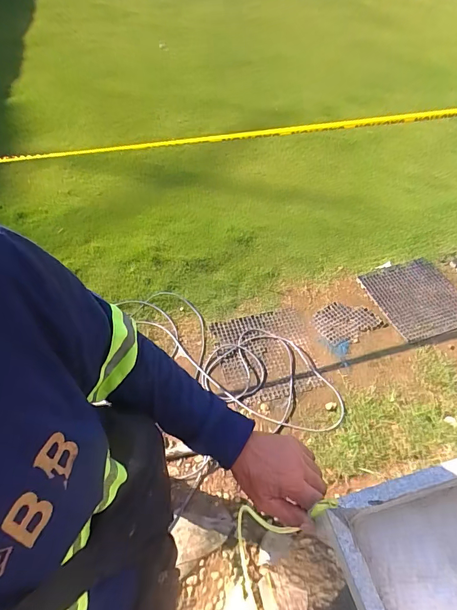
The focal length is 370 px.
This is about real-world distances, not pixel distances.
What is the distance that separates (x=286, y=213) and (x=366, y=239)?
559 mm

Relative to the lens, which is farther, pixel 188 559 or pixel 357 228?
pixel 357 228

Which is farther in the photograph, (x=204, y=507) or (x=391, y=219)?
(x=391, y=219)

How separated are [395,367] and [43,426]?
1.803 m

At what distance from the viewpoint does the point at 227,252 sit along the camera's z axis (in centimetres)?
227.8

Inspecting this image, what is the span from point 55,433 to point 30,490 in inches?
1.51

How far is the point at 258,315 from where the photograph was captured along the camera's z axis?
1966mm

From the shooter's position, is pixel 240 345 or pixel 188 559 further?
pixel 240 345

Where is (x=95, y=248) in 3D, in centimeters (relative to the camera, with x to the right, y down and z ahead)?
(-79.0, -33.5, 219.4)

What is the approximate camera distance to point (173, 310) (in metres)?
1.982

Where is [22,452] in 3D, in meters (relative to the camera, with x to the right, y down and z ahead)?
(-0.129, 0.092, 0.232)

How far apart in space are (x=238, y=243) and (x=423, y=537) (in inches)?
76.49

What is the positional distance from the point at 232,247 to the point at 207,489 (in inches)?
54.42

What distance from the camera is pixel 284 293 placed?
2064 millimetres

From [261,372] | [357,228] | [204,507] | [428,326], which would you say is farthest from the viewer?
[357,228]

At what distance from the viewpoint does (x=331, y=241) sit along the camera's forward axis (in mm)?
2334

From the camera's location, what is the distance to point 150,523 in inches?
15.23

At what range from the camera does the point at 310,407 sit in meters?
1.641

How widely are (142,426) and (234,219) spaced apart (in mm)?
2213

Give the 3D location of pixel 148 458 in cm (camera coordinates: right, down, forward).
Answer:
(-8.6, 16.6, 39.9)

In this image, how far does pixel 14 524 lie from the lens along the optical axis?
0.710 feet

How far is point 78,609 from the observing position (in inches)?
11.90

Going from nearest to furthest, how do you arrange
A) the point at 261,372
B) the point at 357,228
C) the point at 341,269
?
1. the point at 261,372
2. the point at 341,269
3. the point at 357,228
